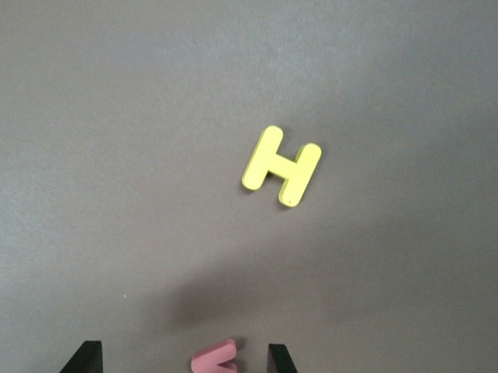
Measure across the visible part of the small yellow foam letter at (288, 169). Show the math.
Real size ≈ 3.0 cm
Opposite edges: (253, 153), (310, 179)
Size in pixels = √((310 − 253)² + (179 − 153)²) = 63 px
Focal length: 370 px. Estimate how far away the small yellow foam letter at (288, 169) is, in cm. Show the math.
Distance = focal length × real size ÷ size in pixels = 370 × 3.0 ÷ 63 = 17.6 cm
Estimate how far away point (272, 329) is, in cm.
19.4
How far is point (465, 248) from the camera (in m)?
0.188
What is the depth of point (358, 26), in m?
0.173
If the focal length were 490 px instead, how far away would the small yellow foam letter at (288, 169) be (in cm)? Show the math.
Distance = focal length × real size ÷ size in pixels = 490 × 3.0 ÷ 63 = 23.3 cm
